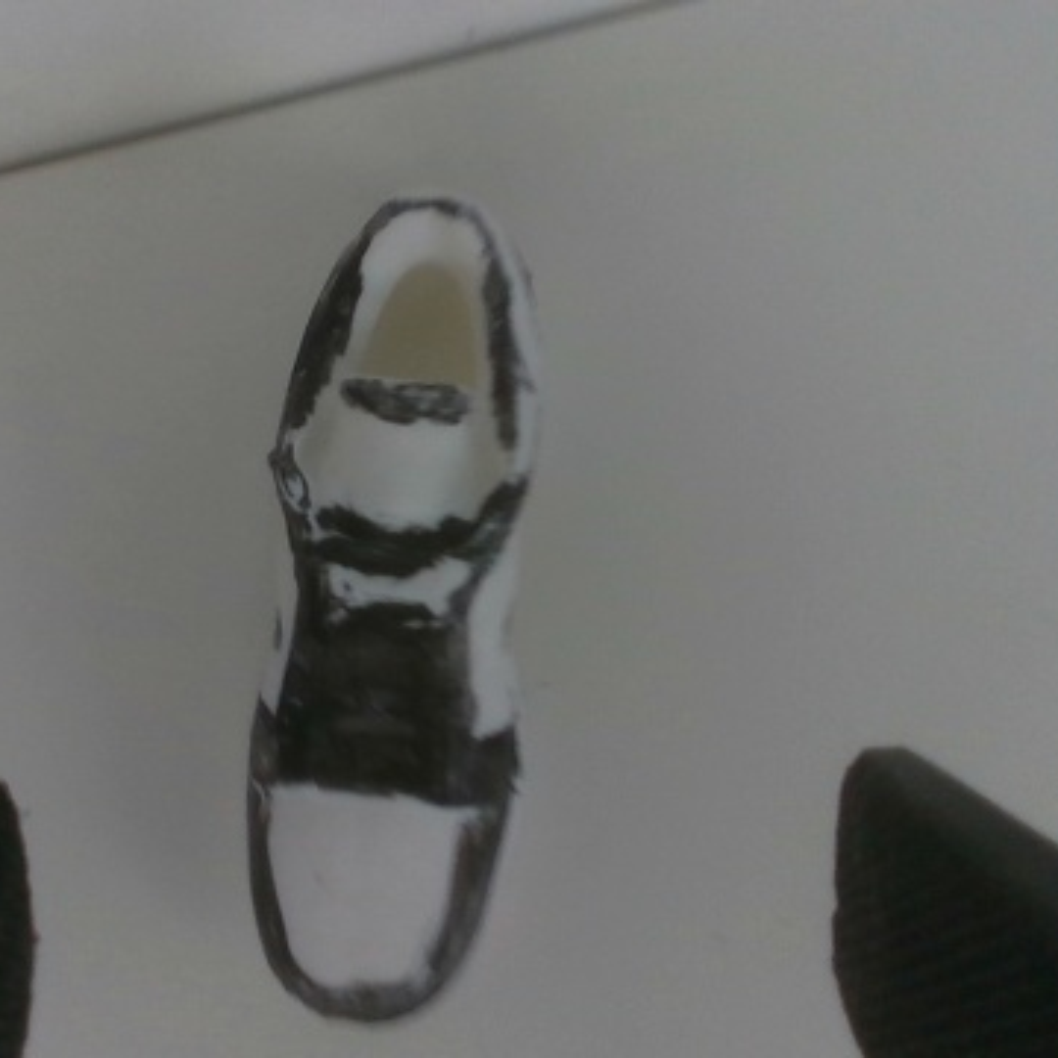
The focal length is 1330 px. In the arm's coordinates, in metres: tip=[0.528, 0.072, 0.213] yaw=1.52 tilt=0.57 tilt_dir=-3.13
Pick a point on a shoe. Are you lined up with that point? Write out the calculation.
Shoe: pixel (389, 589)
Going straight down, the gripper lands at: (458, 838)
Gap right in the picture ~ -0.011 m
Gap up in the picture ~ 0.046 m
Picture right, in the arm's axes = (cos(yaw), sin(yaw)) = (cos(1.52), sin(1.52)) = (0.051, 0.999)
Picture up, in the arm's axes = (-sin(yaw), cos(yaw)) = (-0.999, 0.051)
Move = gap right * picture right + gap up * picture up = -0.011 * (0.051, 0.999) + 0.046 * (-0.999, 0.051) = (-0.047, -0.009) m
New position = tip + move = (0.528, 0.072) + (-0.047, -0.009) = (0.481, 0.063) m
Distance to move = sqrt((-0.047)**2 + (-0.009)**2) = 0.048 m
Lined up (within 0.02 m)? 0.048 >= 0.02, so no
